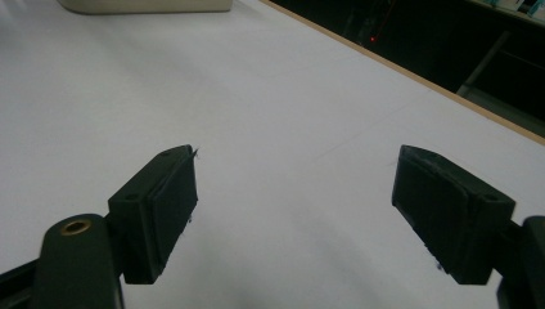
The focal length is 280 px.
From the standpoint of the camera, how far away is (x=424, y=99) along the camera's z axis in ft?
1.198

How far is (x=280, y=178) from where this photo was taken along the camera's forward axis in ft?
0.653

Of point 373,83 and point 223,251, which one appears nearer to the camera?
point 223,251

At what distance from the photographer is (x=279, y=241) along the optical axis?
16.1 centimetres

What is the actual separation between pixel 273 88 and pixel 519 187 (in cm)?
25.5

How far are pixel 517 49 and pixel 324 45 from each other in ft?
4.305

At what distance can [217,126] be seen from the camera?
0.227m

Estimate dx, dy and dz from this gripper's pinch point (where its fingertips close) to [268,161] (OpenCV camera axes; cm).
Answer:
(-1.2, -0.1, 9.7)

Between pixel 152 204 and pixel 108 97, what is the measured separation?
19.9 cm

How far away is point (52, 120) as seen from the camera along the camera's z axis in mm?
192

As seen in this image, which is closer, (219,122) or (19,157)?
(19,157)

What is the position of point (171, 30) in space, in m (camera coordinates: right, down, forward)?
(-0.129, -0.159, 0.356)

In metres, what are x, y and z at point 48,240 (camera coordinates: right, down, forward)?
(-0.047, 0.018, 0.058)

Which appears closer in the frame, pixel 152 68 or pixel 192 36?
pixel 152 68

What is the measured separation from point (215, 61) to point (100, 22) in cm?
14.7

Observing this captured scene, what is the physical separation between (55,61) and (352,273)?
29.6cm

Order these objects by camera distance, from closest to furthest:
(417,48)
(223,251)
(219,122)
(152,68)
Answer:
(223,251)
(219,122)
(152,68)
(417,48)

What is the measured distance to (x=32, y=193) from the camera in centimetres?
14.9

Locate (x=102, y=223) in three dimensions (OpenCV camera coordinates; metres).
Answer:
(-0.038, 0.016, 0.063)

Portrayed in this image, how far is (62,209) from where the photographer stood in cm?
14.6

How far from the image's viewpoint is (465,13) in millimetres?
916

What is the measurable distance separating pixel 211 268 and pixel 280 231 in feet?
0.149

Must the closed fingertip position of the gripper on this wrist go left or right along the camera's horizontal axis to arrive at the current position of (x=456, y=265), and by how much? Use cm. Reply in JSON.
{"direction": "right", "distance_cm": 4.1}

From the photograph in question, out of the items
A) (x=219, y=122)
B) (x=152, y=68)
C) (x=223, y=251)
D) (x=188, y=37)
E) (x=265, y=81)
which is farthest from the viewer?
(x=188, y=37)

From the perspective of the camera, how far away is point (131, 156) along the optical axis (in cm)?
18.4

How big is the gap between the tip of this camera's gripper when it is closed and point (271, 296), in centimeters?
6.8

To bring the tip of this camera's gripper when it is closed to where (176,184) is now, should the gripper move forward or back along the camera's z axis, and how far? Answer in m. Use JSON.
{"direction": "back", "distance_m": 0.031}
